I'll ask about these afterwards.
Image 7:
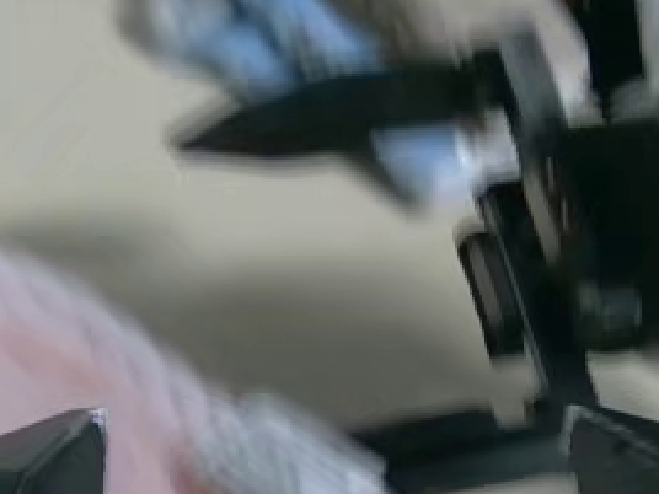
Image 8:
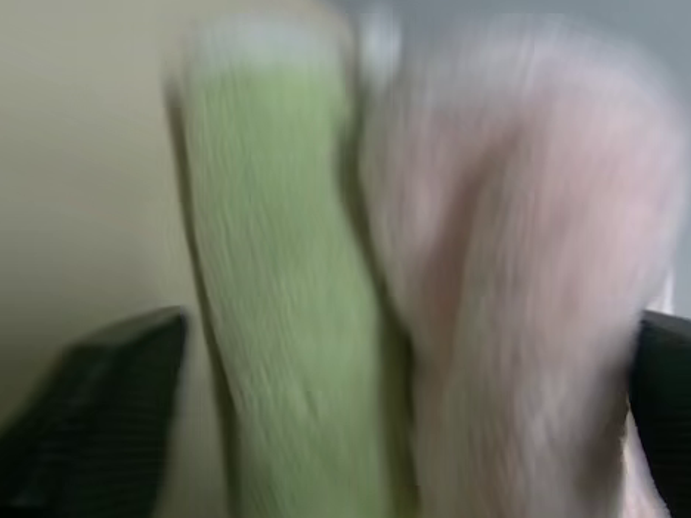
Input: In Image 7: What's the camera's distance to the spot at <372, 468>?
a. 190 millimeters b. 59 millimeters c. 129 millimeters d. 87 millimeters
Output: a
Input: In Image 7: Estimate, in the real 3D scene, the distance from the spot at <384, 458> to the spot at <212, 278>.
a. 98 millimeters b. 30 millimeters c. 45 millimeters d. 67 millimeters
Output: a
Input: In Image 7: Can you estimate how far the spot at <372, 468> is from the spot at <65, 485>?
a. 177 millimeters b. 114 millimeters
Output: b
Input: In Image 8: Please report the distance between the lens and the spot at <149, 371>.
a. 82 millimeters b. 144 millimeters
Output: a
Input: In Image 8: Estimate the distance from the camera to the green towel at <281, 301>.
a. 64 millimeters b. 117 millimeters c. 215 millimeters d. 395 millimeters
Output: b
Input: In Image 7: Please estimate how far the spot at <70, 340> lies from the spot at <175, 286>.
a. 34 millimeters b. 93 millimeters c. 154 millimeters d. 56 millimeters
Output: d
